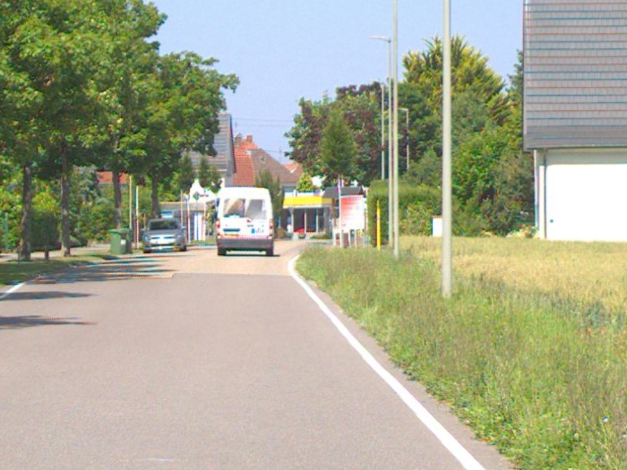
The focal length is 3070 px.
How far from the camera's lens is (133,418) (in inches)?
892

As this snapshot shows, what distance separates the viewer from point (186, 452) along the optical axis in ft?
63.3

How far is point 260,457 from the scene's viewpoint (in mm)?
18966

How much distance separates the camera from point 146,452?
19.2 meters

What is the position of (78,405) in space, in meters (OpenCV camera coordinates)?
(-1.83, 1.32, 23.89)

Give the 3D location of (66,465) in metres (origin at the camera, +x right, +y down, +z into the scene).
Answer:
(-1.48, 1.37, 18.41)

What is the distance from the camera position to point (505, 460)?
19.0 metres

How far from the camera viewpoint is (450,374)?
28009 millimetres

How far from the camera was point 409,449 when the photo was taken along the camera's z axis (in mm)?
19744

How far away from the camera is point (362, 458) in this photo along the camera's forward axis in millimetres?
19026

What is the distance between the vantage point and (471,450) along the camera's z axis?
1971cm
